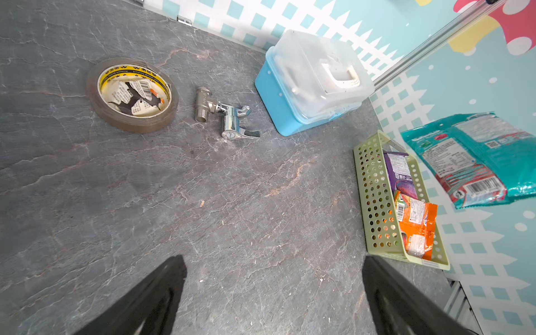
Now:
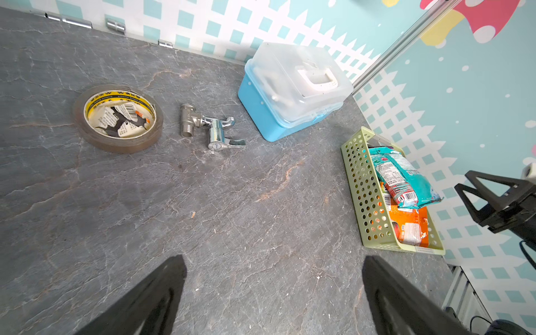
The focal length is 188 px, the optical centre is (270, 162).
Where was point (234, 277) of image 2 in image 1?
[238, 272]
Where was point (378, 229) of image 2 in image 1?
[386, 237]
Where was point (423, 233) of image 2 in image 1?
[428, 246]
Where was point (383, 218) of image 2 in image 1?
[393, 227]
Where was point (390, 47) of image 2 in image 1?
[414, 50]
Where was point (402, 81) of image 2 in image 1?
[423, 87]
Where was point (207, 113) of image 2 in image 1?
[223, 99]
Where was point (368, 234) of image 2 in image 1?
[374, 240]
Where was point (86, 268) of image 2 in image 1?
[92, 248]
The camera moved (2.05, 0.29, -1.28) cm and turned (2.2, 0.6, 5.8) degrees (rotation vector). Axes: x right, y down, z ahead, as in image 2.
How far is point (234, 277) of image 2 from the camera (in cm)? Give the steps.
Same point in image 1: (238, 272)
Lens distortion: small, but non-square pixels can throw off triangulation
Depth ≈ 26.8 cm
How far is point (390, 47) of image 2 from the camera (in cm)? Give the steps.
Same point in image 1: (414, 50)
Lens distortion: small, but non-square pixels can throw off triangulation
Depth ≈ 72.5 cm
